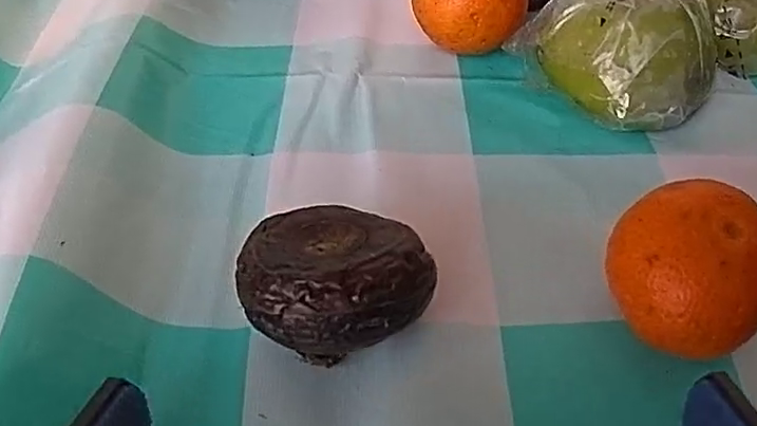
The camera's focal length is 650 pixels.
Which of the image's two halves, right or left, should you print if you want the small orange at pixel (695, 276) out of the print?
left

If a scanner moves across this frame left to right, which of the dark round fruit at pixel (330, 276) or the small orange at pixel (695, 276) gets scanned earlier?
the dark round fruit

